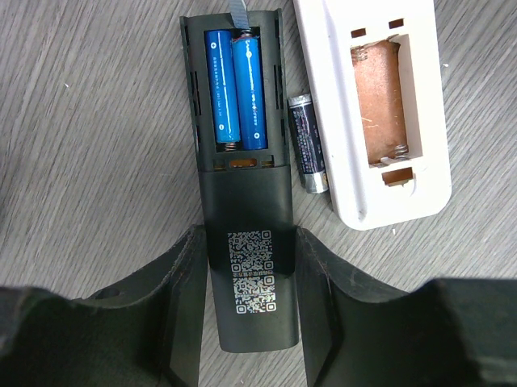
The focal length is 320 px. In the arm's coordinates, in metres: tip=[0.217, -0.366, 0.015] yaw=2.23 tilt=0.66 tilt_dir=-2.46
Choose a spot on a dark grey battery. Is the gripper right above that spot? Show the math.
Dark grey battery: pixel (302, 116)
Where the gripper would land: (252, 234)
Gap right in the picture ≈ 0.022 m
Gap up in the picture ≈ 0.053 m
Picture right, in the arm's axes = (cos(yaw), sin(yaw)) = (cos(2.23), sin(2.23)) = (-0.612, 0.790)
Picture up, in the arm's axes = (-sin(yaw), cos(yaw)) = (-0.790, -0.612)
Move = gap right × picture right + gap up × picture up = 0.022 × (-0.612, 0.790) + 0.053 × (-0.790, -0.612) = (-0.055, -0.015) m
New position = tip + move = (0.217, -0.366) + (-0.055, -0.015) = (0.162, -0.381) m
Length of the move = √((-0.055)² + (-0.015)²) = 0.057 m
Lined up (within 0.02 m)? 0.057 ≥ 0.02, so no
